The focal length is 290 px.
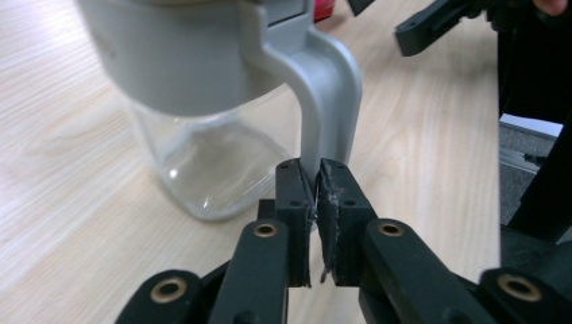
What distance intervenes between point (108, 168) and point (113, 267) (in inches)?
2.47

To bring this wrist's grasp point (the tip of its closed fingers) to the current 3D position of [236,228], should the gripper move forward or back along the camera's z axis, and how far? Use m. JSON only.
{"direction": "forward", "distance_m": 0.033}

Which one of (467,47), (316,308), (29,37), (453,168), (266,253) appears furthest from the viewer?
(467,47)

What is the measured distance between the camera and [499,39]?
0.317m

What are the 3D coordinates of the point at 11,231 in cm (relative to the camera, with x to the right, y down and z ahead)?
(-12.9, 3.3, 13.7)

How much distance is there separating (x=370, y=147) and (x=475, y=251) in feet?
0.268

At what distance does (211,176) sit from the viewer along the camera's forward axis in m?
0.167

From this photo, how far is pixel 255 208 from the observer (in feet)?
0.508

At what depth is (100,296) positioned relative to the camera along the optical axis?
0.395 ft

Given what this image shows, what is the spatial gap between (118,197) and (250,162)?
7.3cm

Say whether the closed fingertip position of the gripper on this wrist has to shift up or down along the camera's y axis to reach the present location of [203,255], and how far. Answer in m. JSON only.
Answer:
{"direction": "down", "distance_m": 0.036}

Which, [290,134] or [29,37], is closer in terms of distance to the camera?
[290,134]

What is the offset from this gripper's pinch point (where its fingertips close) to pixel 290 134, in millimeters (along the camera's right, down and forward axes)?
(-6, -26, 84)

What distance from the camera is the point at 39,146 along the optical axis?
17.4cm

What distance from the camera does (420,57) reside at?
284 mm

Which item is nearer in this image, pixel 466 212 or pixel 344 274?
pixel 344 274

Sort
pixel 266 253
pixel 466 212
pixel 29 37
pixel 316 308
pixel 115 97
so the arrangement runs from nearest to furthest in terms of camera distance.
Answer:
pixel 266 253
pixel 316 308
pixel 466 212
pixel 115 97
pixel 29 37

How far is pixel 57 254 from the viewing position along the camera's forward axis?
131 millimetres

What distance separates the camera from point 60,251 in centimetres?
13.2

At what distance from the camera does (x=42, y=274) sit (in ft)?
0.409

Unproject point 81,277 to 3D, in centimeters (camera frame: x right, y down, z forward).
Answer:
(-8.8, 5.0, 12.5)

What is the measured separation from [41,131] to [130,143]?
5.9 centimetres

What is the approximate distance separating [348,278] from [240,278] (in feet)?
0.102

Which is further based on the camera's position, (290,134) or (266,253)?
(290,134)

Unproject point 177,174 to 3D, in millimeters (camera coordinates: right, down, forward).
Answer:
(-62, 7, 166)

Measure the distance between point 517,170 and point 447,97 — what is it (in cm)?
109.1

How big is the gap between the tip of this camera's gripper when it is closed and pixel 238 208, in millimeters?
56
